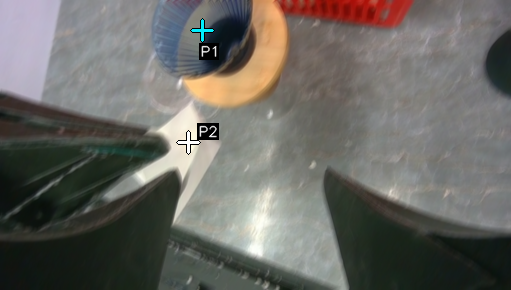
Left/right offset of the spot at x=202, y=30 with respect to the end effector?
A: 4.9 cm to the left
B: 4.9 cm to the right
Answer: A: 4.9 cm to the left
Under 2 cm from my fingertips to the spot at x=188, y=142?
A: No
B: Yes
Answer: A: No
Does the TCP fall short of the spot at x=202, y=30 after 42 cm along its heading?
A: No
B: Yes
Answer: A: No
